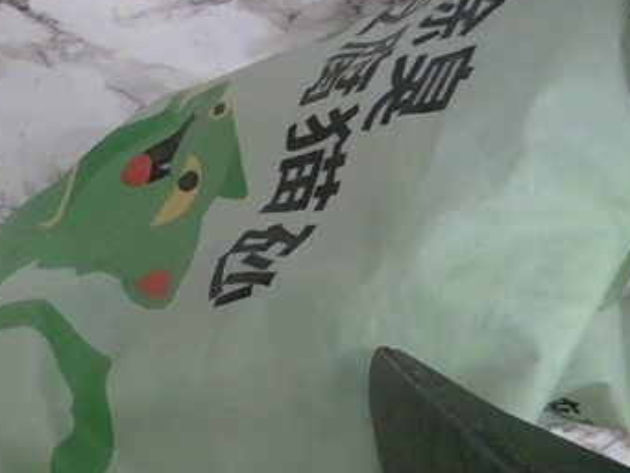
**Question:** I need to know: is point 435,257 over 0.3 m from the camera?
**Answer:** No

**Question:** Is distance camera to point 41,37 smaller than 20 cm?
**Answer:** No

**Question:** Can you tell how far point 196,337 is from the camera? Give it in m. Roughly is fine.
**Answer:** 0.17

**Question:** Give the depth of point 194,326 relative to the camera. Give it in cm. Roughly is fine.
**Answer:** 17

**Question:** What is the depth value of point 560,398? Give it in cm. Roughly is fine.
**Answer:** 18

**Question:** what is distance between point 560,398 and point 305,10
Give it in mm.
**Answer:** 243

